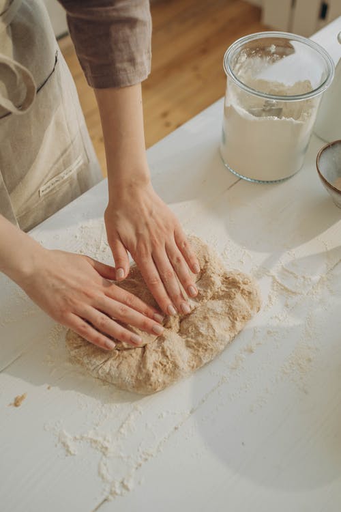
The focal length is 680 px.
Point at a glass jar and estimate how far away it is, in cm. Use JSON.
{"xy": [272, 103], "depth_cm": 89.8}
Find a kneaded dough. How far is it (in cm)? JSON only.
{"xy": [178, 332], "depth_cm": 84.0}
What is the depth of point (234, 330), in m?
0.835
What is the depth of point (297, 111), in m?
0.895
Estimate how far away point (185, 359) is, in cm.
81.3
